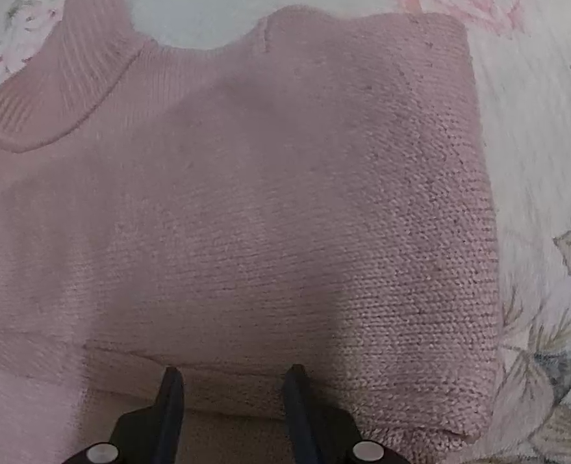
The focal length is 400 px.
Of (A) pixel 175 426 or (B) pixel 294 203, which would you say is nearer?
(A) pixel 175 426

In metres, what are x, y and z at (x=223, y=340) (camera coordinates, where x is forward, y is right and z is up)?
(0.132, -0.021, -0.037)

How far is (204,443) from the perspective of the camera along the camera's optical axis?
0.119 metres

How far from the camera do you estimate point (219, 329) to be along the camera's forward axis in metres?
0.134

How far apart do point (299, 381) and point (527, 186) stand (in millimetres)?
98

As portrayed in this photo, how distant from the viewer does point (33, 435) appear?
0.140 meters

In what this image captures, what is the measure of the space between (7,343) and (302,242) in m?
0.164

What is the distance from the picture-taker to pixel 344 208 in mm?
133

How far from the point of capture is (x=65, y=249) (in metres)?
0.179

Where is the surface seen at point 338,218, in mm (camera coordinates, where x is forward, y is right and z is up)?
(134, 18, 5)

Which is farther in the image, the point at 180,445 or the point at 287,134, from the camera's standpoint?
the point at 287,134

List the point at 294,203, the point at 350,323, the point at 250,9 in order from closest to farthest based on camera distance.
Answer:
1. the point at 350,323
2. the point at 294,203
3. the point at 250,9

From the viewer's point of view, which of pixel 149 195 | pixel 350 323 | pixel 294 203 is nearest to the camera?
pixel 350 323

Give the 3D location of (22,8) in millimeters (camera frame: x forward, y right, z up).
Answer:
(364, -314, 296)

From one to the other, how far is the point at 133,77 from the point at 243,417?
18.6 cm

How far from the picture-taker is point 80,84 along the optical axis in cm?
21.8

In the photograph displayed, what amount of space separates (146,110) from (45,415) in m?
0.161

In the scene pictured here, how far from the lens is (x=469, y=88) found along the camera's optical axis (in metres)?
0.134

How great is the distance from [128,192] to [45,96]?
155 mm

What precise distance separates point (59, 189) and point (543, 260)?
0.230m

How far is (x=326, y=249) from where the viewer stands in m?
0.132

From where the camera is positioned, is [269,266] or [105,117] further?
[105,117]

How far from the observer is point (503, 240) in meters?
0.115
